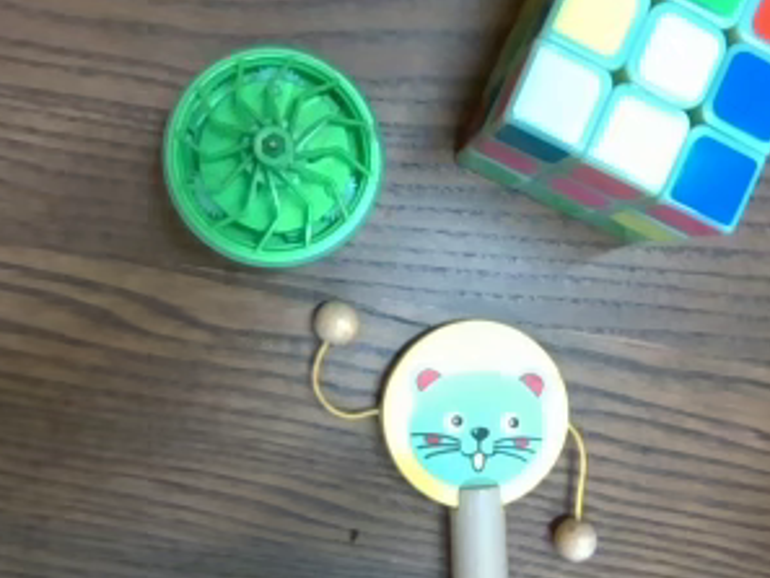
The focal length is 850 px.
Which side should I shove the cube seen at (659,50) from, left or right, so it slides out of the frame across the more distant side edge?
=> right
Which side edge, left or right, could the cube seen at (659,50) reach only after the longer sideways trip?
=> left
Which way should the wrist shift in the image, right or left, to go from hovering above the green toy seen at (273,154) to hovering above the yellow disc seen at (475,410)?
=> right
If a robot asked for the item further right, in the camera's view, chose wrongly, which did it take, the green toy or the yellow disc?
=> the green toy
